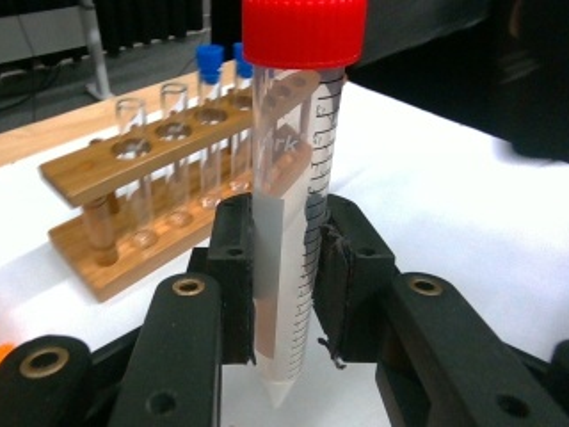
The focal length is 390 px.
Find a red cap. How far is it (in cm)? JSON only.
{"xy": [301, 32], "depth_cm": 5.8}
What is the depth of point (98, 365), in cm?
6.7
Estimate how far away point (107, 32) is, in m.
2.13
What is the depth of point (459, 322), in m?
0.06
